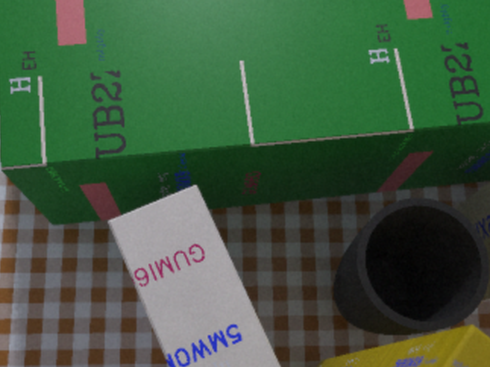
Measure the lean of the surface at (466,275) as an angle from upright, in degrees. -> 1°
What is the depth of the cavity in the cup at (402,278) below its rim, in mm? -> 67 millimetres
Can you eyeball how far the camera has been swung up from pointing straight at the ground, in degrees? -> 19°
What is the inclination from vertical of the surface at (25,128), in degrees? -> 90°
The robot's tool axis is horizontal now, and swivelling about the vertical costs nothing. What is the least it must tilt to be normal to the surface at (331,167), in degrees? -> 0°
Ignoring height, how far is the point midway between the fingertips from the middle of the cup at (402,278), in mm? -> 102 millimetres
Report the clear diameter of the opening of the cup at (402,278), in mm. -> 41 millimetres
